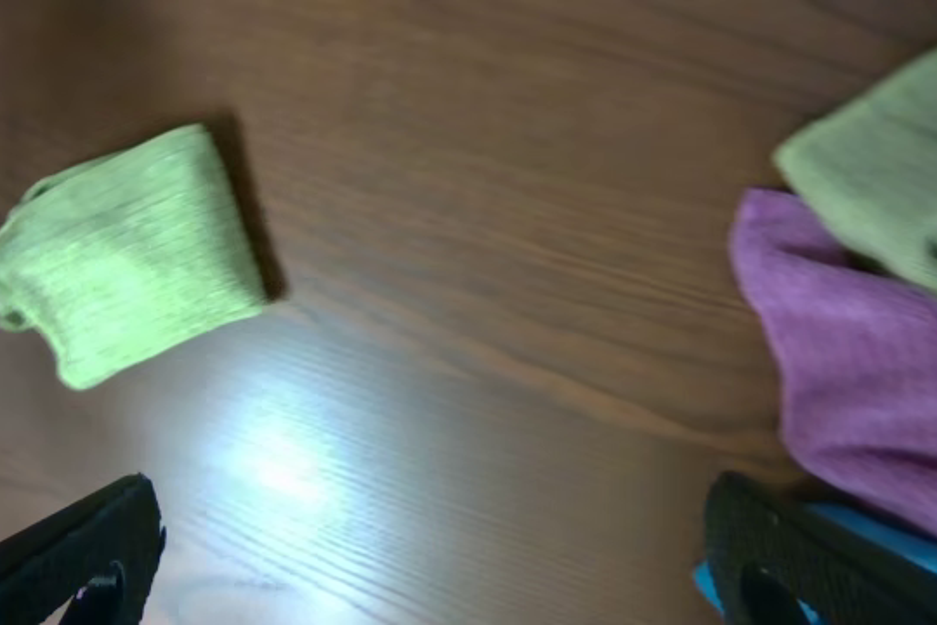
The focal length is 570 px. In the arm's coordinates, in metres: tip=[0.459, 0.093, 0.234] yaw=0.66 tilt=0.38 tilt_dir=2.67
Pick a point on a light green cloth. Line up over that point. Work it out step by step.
Light green cloth: pixel (113, 268)
Where the gripper would land: (495, 335)
Offset right in the picture ~ -0.222 m
Offset up in the picture ~ 0.038 m
Picture right, in the arm's axes = (cos(yaw), sin(yaw)) = (cos(0.66), sin(0.66)) = (0.790, 0.613)
Picture up, in the arm's axes = (-sin(yaw), cos(yaw)) = (-0.613, 0.790)
Move = offset right * picture right + offset up * picture up = -0.222 * (0.790, 0.613) + 0.038 * (-0.613, 0.790) = (-0.199, -0.106) m
Target = tip + move = (0.459, 0.093) + (-0.199, -0.106) = (0.260, -0.013) m
Distance to move = sqrt((-0.199)**2 + (-0.106)**2) = 0.225 m
Lined up before the move (within 0.02 m)? 0.225 >= 0.02, so no
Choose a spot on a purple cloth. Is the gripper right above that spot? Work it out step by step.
Purple cloth: pixel (877, 353)
Where the gripper would land: (495, 335)
Offset right in the picture ~ 0.183 m
Offset up in the picture ~ 0.002 m
Picture right, in the arm's axes = (cos(yaw), sin(yaw)) = (cos(0.66), sin(0.66)) = (0.790, 0.613)
Picture up, in the arm's axes = (-sin(yaw), cos(yaw)) = (-0.613, 0.790)
Move = offset right * picture right + offset up * picture up = 0.183 * (0.790, 0.613) + 0.002 * (-0.613, 0.790) = (0.143, 0.114) m
Target = tip + move = (0.459, 0.093) + (0.143, 0.114) = (0.602, 0.207) m
Distance to move = sqrt(0.143**2 + 0.114**2) = 0.183 m
Lined up (within 0.02 m)? 0.183 >= 0.02, so no
